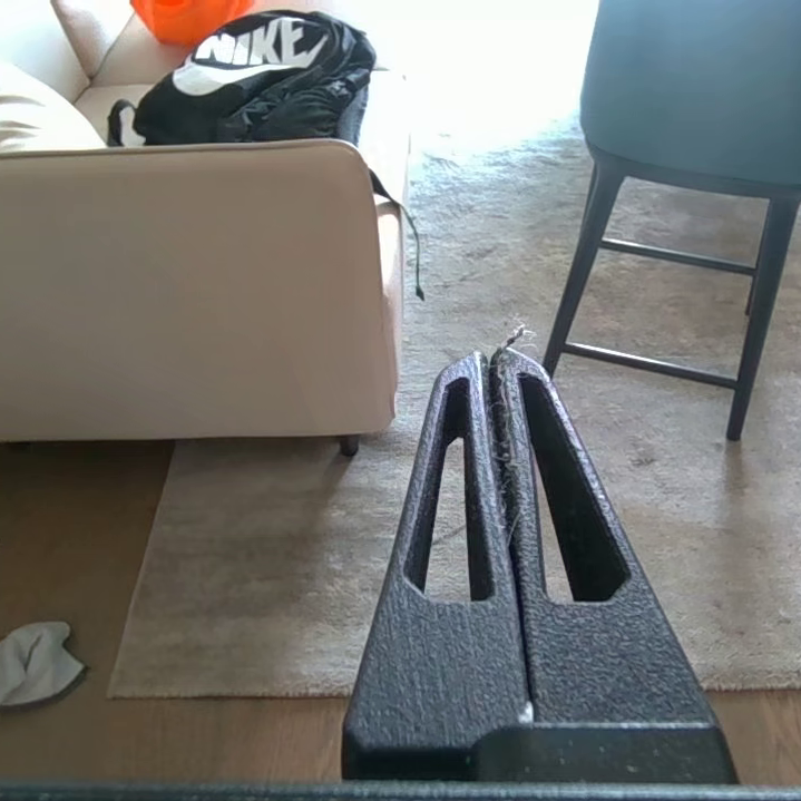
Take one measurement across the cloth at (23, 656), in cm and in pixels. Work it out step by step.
Physical size ≈ 11.9 cm
Endpoints: (15, 628), (37, 703)
Size in the image = √((37 − 15)² + (703 − 628)²) = 78 px
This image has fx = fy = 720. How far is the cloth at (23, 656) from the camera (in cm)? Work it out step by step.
Distance from the camera = focal length × physical size ÷ size in the image = 720 × 11.9 ÷ 78 = 109.8 cm
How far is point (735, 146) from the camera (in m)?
0.956
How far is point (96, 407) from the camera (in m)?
1.152
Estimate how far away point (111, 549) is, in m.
1.249
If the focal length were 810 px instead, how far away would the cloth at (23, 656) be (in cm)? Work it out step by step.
Distance from the camera = focal length × physical size ÷ size in the image = 810 × 11.9 ÷ 78 = 123.6 cm
